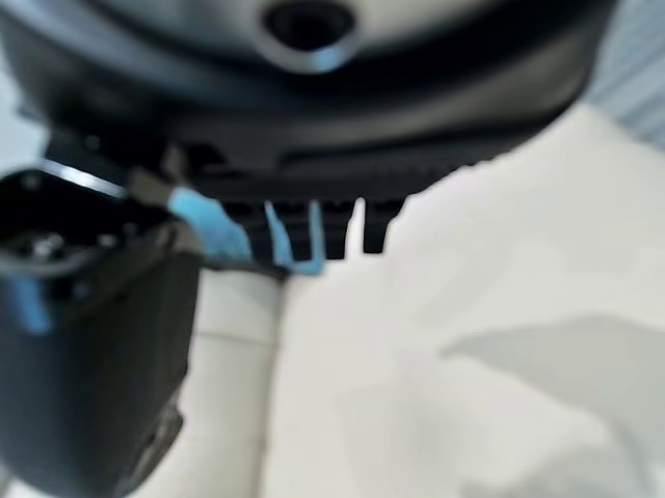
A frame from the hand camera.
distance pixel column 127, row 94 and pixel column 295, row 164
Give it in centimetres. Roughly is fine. roughly 3 centimeters
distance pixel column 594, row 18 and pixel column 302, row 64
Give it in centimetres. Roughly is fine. roughly 4 centimeters
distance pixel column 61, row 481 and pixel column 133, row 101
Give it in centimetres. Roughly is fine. roughly 8 centimeters
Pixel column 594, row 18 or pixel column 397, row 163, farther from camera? pixel column 397, row 163
